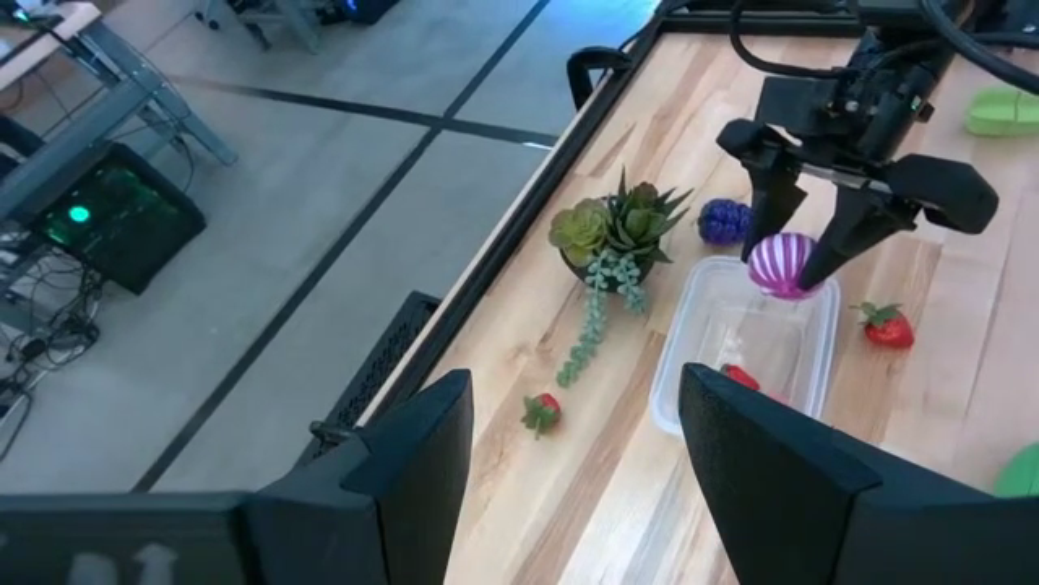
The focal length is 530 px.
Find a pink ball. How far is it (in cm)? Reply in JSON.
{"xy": [776, 259], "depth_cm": 38.5}
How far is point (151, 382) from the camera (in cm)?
196.0
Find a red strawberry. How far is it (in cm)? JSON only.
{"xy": [888, 330], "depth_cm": 42.5}
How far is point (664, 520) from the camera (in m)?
0.421
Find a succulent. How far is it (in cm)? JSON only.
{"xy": [582, 221], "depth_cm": 51.6}
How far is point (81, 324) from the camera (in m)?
2.249
